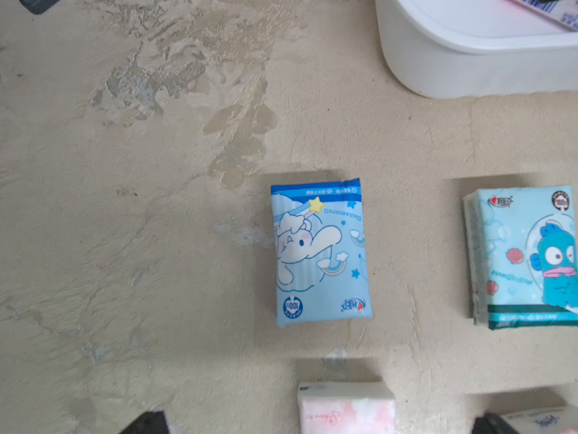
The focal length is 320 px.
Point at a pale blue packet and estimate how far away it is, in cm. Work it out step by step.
Pixel: (322, 263)
Edge pixels: (313, 183), (324, 320)
Size in the image = sqrt((324 - 313)^2 + (320 - 183)^2) = 137 px
Real size: about 6.9 cm
Depth = focal length * real size / size in the image = 320 * 6.9 / 137 = 16.1 cm
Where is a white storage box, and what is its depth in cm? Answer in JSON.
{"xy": [465, 42], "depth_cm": 15.0}
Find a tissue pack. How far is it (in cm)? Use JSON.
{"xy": [344, 411], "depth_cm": 15.9}
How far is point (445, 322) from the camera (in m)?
0.194
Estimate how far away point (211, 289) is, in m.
0.196
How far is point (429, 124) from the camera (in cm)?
20.8
